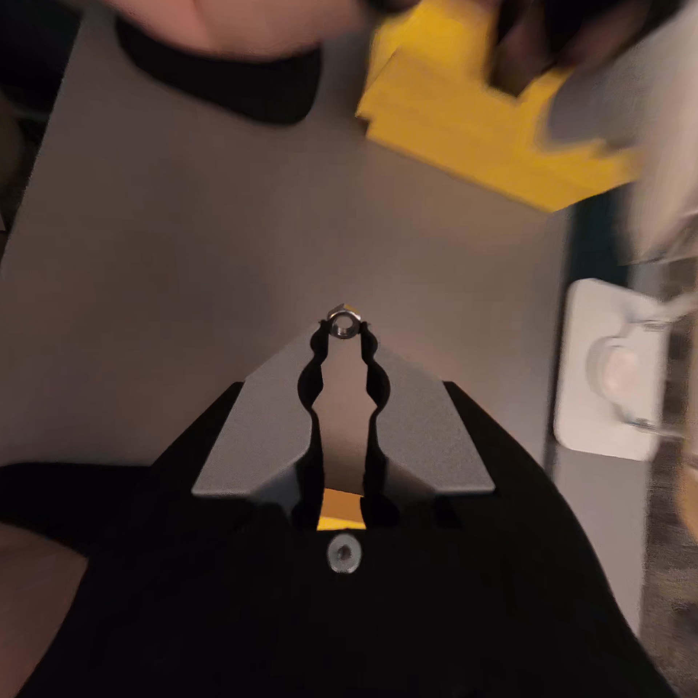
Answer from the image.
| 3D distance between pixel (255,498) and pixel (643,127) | 150 mm. |
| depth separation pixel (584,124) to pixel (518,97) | 234 mm. |
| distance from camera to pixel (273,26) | 204 mm. |
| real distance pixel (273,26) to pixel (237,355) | 252 mm. |
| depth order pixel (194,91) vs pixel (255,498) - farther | Pixel (194,91). |
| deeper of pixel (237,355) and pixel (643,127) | Pixel (237,355). |
